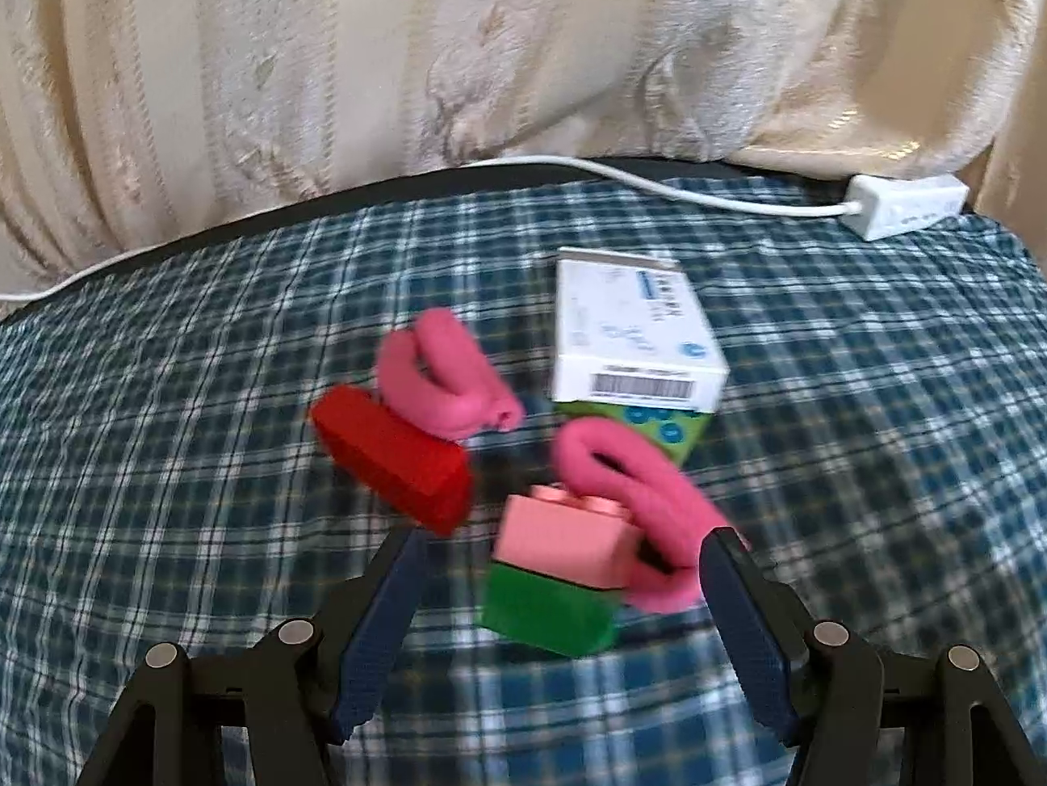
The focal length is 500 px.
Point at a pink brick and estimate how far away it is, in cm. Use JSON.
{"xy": [556, 533], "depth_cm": 12.7}
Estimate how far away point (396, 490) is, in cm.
16.3
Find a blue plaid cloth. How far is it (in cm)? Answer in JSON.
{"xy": [923, 446], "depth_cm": 19.2}
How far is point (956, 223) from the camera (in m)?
0.335
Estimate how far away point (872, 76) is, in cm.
29.1
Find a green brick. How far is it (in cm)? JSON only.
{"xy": [538, 610], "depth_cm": 12.3}
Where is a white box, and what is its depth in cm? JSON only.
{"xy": [632, 333], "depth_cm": 18.7}
